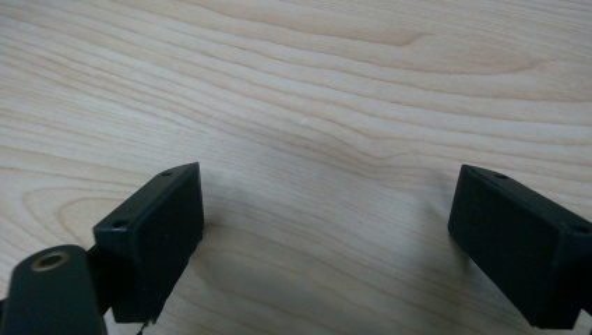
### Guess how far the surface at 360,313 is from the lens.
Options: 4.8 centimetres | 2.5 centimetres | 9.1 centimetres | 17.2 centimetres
9.1 centimetres

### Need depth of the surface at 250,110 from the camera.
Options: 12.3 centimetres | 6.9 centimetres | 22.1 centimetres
12.3 centimetres

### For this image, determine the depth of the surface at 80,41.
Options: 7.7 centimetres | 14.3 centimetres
14.3 centimetres

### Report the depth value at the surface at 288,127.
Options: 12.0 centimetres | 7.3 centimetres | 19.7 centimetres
12.0 centimetres

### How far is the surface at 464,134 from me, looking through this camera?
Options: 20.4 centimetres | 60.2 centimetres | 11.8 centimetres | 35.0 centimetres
11.8 centimetres

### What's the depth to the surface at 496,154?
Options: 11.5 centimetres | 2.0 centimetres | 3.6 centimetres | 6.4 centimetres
11.5 centimetres

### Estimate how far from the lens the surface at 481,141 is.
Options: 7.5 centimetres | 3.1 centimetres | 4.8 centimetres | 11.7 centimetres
11.7 centimetres

